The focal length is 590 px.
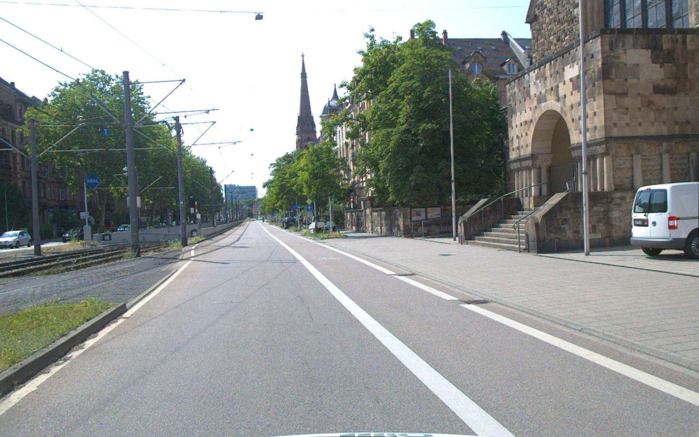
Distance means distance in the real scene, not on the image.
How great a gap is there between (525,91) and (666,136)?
647 centimetres

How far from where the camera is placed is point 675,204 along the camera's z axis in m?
14.5

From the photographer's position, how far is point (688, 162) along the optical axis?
797 inches

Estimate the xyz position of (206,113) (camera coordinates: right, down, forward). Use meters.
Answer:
(-6.33, -4.12, 25.00)

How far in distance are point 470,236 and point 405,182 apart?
340 inches

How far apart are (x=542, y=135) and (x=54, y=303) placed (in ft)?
63.9

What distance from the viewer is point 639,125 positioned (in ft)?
64.0

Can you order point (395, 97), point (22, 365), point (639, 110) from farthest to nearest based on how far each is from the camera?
point (395, 97), point (639, 110), point (22, 365)

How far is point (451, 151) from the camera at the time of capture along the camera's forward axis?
3365 centimetres

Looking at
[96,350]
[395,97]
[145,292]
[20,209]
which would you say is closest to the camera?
[96,350]

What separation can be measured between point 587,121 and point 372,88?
70.6ft

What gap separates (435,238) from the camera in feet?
99.9

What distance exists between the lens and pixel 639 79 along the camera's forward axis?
63.9 feet

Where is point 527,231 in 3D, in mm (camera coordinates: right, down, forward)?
(5746, 533, 19600)

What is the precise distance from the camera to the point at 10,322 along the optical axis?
28.0 feet

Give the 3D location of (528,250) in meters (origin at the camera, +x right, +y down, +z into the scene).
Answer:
(5.76, 1.13, 19.53)

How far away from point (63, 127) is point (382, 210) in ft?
170

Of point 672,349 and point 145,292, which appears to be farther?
point 145,292

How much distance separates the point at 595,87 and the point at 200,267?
555 inches

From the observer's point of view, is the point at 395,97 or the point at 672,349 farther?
the point at 395,97

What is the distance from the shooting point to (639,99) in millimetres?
19490

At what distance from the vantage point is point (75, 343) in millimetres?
7172

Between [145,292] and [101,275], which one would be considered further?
[101,275]
